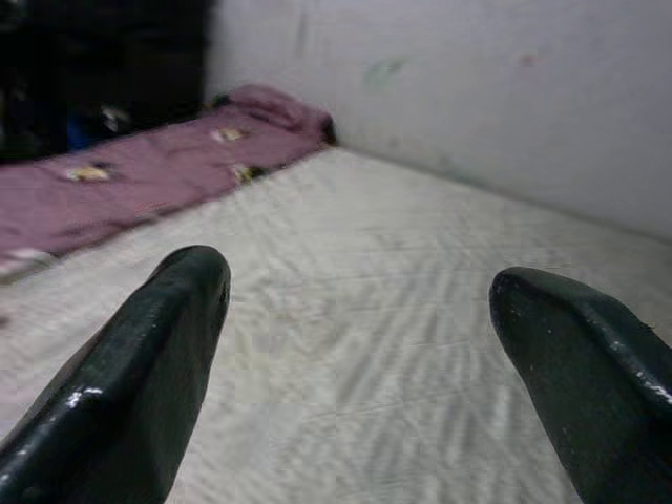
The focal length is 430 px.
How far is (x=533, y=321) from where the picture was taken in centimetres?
8.6

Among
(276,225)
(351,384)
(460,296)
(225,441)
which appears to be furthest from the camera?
(276,225)

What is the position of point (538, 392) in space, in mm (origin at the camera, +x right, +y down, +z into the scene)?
(40, 28, 85)

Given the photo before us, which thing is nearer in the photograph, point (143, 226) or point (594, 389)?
point (594, 389)

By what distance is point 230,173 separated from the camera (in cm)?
108.6

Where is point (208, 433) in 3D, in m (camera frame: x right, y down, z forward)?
(-0.147, 0.205, 0.481)

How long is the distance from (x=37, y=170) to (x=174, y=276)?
111.4 cm

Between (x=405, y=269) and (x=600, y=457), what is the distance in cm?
79.5

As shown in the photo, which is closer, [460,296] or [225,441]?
[225,441]

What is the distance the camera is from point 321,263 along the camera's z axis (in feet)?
2.725

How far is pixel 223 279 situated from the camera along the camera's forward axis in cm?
9.8

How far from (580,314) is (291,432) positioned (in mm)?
481

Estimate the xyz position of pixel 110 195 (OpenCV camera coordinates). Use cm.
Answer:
(-48.1, -11.8, 90.0)

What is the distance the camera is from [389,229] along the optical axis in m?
1.002

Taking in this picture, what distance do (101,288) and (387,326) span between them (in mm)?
460

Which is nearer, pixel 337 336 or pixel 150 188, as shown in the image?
pixel 337 336

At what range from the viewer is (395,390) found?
0.580 meters

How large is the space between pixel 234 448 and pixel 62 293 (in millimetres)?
387

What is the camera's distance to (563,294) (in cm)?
7.8

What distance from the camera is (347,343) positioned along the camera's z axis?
0.643 metres

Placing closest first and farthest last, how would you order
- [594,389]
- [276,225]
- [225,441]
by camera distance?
1. [594,389]
2. [225,441]
3. [276,225]

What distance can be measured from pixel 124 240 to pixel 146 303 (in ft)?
2.680

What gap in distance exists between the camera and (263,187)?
1.101 meters
